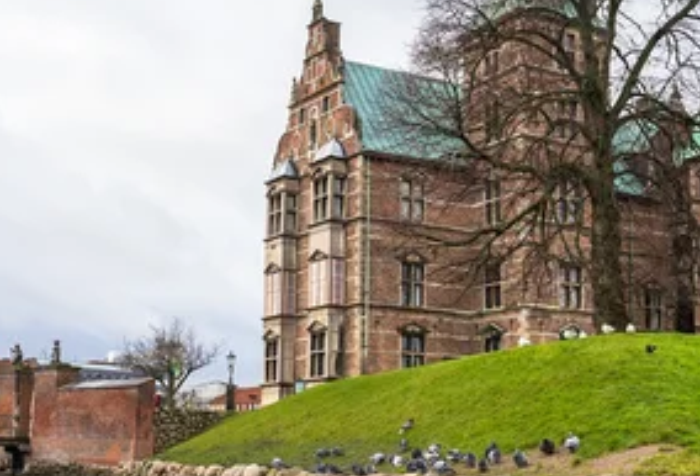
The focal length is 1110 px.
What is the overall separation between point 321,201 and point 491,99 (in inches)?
784

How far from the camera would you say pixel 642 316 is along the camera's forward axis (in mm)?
53439

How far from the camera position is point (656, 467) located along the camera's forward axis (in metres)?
16.3

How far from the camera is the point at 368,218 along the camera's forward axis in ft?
162

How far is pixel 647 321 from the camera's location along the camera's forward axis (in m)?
54.1

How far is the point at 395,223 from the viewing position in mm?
50158

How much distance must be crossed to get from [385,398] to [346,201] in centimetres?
2001

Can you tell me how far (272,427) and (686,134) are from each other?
1587cm

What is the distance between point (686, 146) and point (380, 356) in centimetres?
2097

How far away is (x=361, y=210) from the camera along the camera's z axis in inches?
1949

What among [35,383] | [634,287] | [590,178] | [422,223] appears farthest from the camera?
[35,383]

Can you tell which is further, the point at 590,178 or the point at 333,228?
the point at 333,228

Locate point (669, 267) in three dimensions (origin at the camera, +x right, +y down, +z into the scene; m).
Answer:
(13.87, 1.28, 47.99)

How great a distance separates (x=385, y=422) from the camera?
28633mm

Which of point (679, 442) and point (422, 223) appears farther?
point (422, 223)

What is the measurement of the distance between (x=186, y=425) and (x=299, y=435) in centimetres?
2236

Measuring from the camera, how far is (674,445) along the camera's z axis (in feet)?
60.0

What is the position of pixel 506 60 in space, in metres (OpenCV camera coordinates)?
(5.97, -6.76, 42.17)

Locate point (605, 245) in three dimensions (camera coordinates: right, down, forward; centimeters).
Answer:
(718, 21, 3108)

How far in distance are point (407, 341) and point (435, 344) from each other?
130cm

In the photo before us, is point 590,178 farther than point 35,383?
No

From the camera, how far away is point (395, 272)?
50110mm

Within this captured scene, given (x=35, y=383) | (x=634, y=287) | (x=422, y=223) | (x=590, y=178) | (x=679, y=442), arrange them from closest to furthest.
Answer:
(x=679, y=442), (x=590, y=178), (x=634, y=287), (x=422, y=223), (x=35, y=383)
